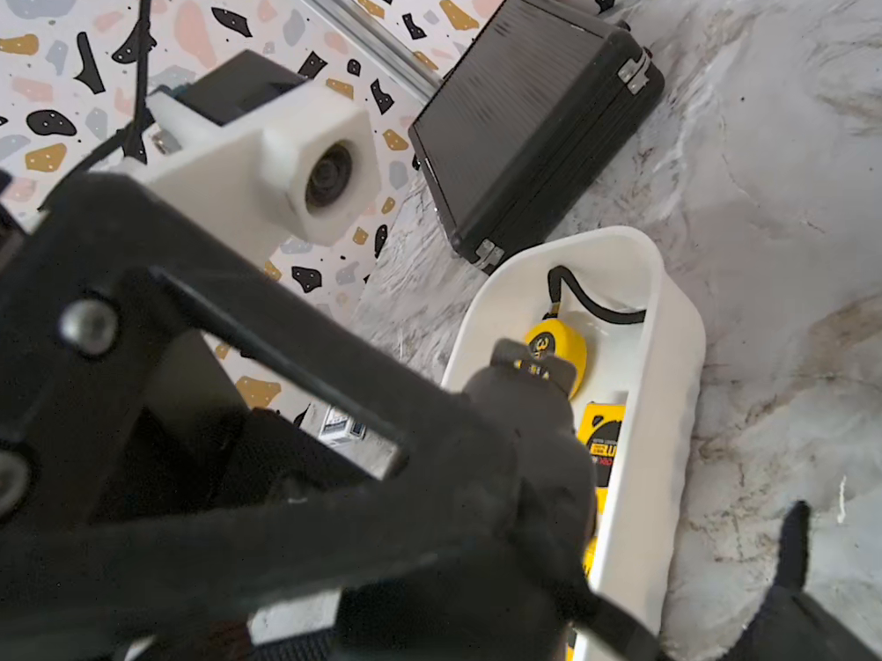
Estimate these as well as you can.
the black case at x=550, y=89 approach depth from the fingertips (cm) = 42
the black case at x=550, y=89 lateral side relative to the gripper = right
